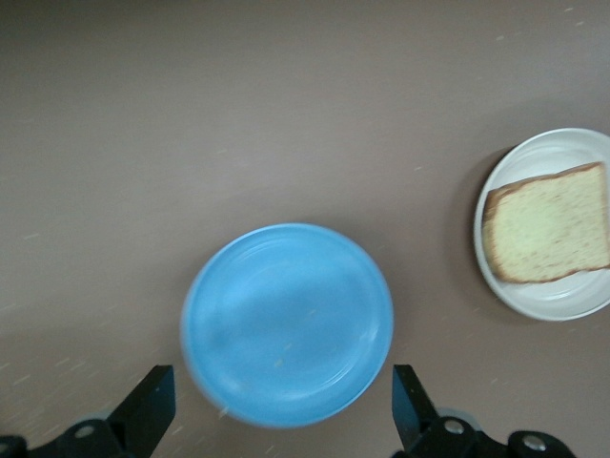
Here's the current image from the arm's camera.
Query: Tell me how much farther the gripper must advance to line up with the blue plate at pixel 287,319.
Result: Along the gripper's pointing direction, the blue plate at pixel 287,319 lies ahead of the fingertips by 203 mm.
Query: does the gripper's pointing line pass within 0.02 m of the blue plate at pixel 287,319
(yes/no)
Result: no
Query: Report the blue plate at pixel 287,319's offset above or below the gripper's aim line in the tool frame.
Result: For the arm to point straight at the blue plate at pixel 287,319, its up/down shift in the gripper's own frame is 42 mm down.
